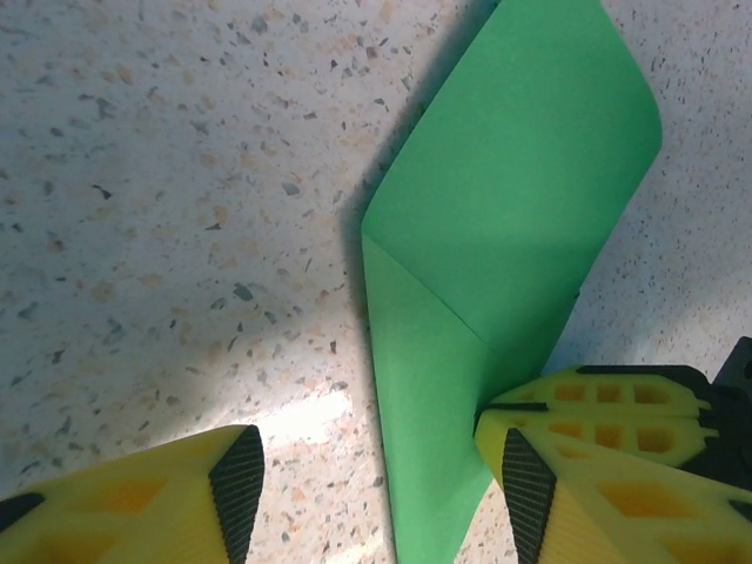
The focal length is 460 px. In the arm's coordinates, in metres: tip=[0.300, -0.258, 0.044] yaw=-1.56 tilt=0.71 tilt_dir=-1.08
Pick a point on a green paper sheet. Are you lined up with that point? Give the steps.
Green paper sheet: pixel (495, 210)
Spot straight below the gripper: (306, 396)
Offset right in the image ≈ 0.064 m
Offset up in the image ≈ 0.047 m
Image right, in the arm's axes = (cos(yaw), sin(yaw)) = (cos(-1.56), sin(-1.56)) = (0.011, -1.000)
Image up, in the arm's axes = (-sin(yaw), cos(yaw)) = (1.000, 0.011)
Move = offset right × image right + offset up × image up = 0.064 × (0.011, -1.000) + 0.047 × (1.000, 0.011) = (0.048, -0.063) m
Target = tip + move = (0.300, -0.258) + (0.048, -0.063) = (0.348, -0.321) m
Distance to move = √(0.048² + (-0.063)²) = 0.079 m
Lined up (within 0.02 m)? 0.079 ≥ 0.02, so no
